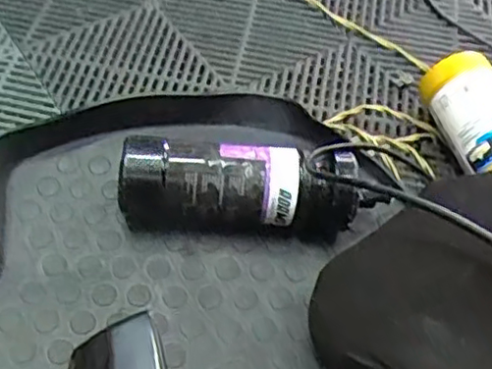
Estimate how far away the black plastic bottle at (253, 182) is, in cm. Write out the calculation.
Endpoints: (118, 196), (388, 198)
Actual span ≈ 27.7 cm
Span in pixels = √((388 - 118)² + (198 - 196)²) = 270 px
Focal length ≈ 660 px
Depth = focal length · actual span / span in pixels = 660 · 27.7 / 270 = 67.7 cm
